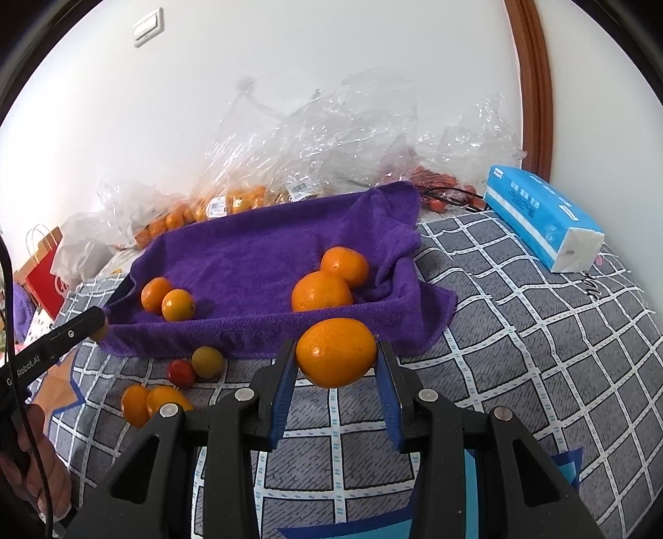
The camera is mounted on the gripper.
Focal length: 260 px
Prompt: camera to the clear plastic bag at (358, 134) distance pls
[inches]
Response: Approximately 11.8 in.

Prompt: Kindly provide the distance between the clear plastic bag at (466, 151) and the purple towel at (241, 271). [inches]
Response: Approximately 15.5 in.

